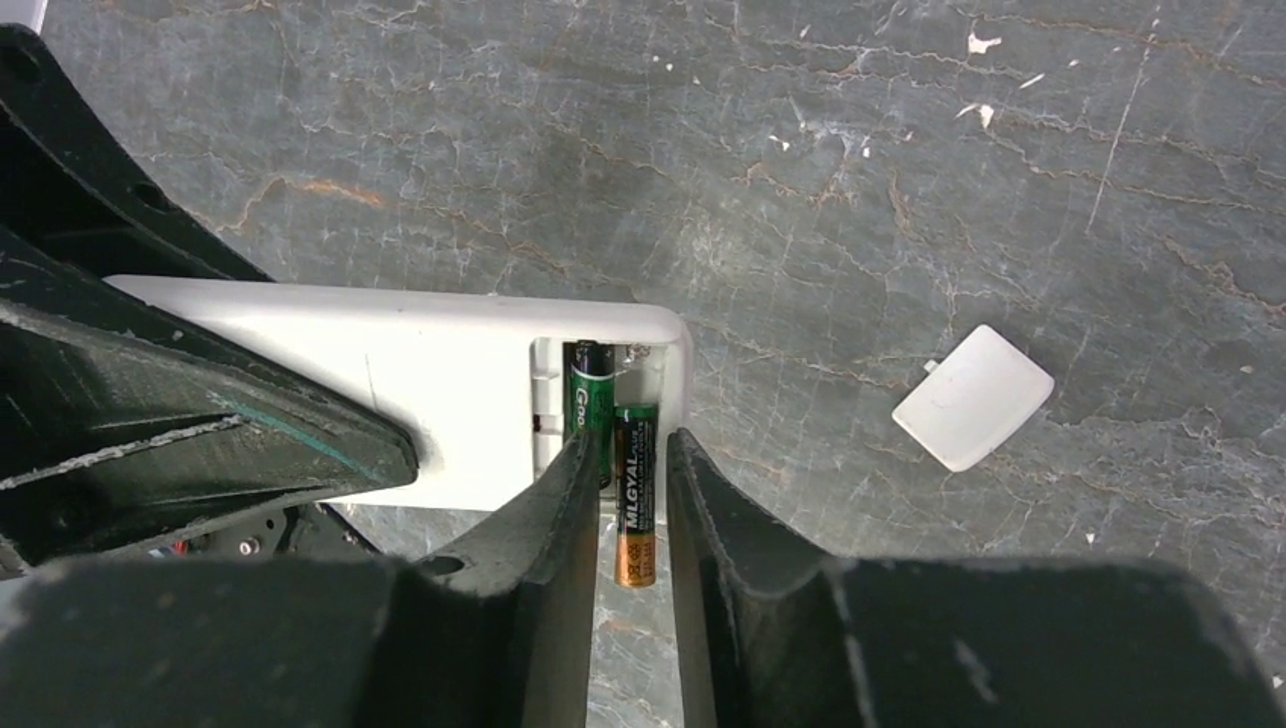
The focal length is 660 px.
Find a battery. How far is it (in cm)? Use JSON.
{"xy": [636, 416], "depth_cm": 14.2}
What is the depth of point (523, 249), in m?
0.309
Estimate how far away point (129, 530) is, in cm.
14.1
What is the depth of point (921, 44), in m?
0.241
